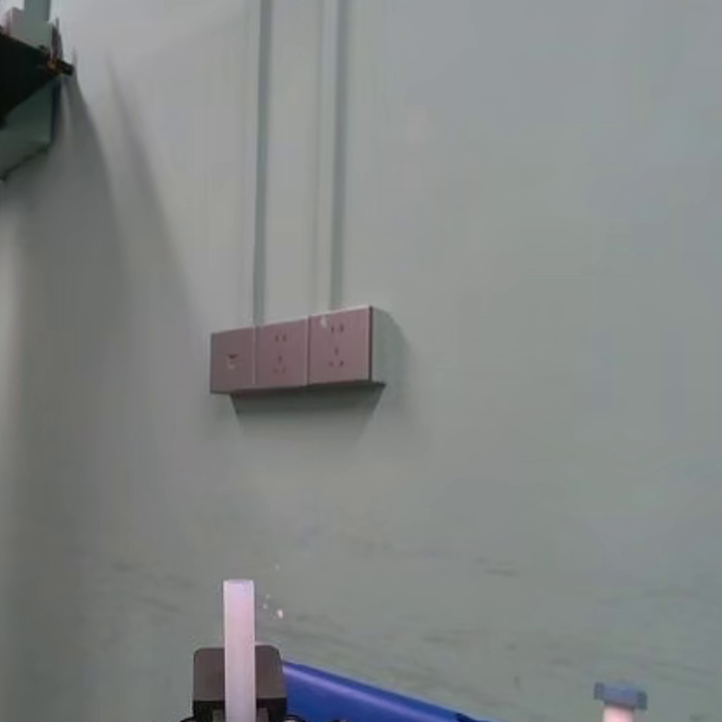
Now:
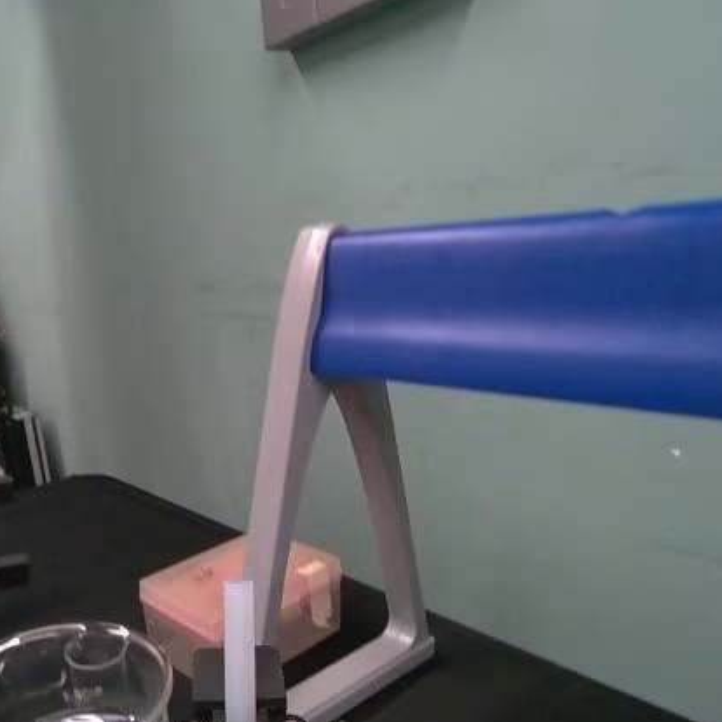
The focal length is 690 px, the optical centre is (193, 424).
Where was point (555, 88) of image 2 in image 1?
[435, 487]
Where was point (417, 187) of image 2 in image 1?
[323, 533]
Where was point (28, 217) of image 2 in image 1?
out of view
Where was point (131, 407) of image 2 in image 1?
[29, 663]
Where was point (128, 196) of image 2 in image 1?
[65, 466]
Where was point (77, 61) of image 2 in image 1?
[42, 343]
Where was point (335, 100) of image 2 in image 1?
[262, 444]
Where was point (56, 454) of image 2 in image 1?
out of view
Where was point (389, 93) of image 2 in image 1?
[307, 452]
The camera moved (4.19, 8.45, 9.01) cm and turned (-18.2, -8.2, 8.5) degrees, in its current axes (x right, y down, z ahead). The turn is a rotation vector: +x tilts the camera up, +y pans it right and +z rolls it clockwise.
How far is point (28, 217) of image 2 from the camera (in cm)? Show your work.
Same point in image 1: out of view, so can't triangulate
Depth by eye ≈ 156.3 cm
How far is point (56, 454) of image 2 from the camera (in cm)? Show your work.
Same point in image 1: out of view, so can't triangulate
Depth by eye ≈ 179.2 cm
